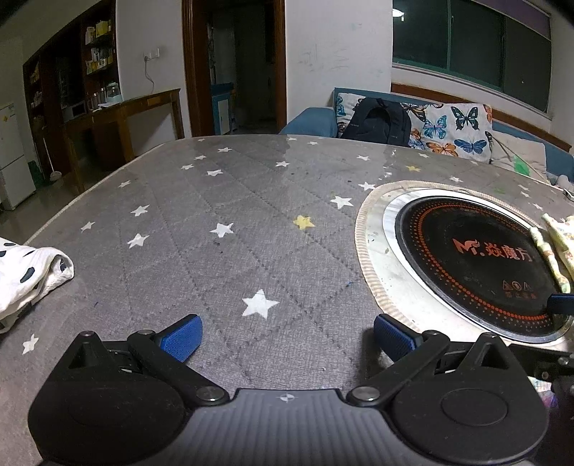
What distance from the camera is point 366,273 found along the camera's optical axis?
194 mm

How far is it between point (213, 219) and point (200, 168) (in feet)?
0.532

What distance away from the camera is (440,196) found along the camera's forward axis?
312 millimetres

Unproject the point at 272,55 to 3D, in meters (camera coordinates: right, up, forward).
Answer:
(-0.229, 2.674, 2.879)

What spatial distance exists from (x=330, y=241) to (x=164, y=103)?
2111 millimetres

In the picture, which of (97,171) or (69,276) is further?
(97,171)

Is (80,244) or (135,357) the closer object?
(135,357)

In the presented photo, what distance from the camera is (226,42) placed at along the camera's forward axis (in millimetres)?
2993

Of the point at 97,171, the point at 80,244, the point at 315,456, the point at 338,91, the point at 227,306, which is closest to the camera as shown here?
the point at 315,456

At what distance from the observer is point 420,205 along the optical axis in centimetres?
29.0

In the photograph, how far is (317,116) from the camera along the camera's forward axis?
50.67 inches

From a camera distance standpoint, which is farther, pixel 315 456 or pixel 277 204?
pixel 277 204

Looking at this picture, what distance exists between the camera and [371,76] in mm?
1540

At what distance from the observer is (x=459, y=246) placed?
0.226 m

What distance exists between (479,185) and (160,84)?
8.119ft

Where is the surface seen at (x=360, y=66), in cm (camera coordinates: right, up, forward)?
(50.7, 132.2, 151.2)

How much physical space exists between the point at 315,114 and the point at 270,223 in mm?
1322

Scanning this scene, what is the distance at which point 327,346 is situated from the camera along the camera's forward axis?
0.477ft

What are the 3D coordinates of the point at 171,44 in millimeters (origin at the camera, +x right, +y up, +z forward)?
(-996, 1764, 1571)

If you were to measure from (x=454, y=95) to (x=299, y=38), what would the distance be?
1.292 m

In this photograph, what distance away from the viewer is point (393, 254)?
0.216 meters

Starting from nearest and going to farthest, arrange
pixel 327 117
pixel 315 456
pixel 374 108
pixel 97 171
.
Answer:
pixel 315 456 → pixel 374 108 → pixel 327 117 → pixel 97 171

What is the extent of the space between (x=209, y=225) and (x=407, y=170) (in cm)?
30.6
